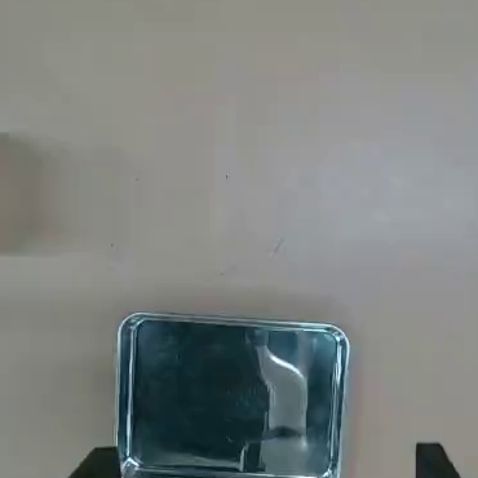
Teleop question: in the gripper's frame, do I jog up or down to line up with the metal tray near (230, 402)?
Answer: To aim directly at the metal tray near (230, 402), the end effector must shift, in its own frame, down.
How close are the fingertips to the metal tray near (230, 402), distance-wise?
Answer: The gap from the gripper tips to the metal tray is around 44.3 cm.
